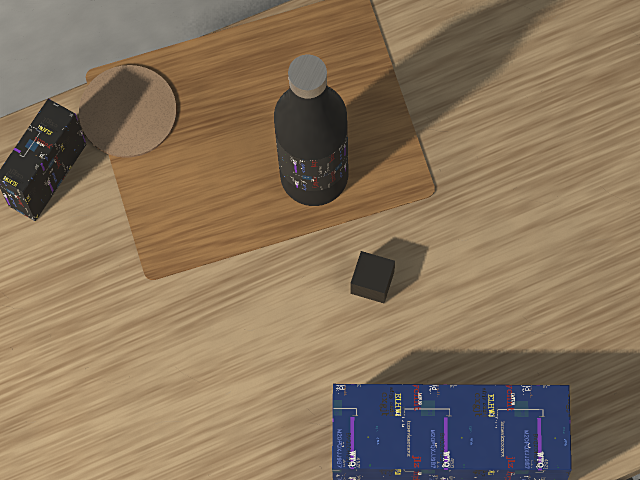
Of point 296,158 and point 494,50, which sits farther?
point 494,50

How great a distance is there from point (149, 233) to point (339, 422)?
0.845 ft

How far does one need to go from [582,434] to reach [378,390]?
0.187 metres

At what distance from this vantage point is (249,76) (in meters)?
1.936

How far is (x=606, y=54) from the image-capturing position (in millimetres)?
1939

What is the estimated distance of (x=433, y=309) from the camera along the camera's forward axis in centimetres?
186.8

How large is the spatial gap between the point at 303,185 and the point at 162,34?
0.935 metres

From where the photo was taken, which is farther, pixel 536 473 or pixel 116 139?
pixel 116 139

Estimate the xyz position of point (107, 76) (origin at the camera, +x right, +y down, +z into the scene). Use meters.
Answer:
(-0.189, -0.145, 1.935)

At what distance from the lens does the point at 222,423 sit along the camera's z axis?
184.1cm

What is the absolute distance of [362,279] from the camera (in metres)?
1.846

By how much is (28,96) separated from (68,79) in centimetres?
5.5

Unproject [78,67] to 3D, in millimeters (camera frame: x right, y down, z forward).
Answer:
(-302, -216, 2726)

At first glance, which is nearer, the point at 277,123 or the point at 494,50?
the point at 277,123

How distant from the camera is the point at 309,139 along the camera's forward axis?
175.5 centimetres

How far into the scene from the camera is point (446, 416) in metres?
1.766

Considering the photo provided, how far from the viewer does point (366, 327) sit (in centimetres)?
186.5
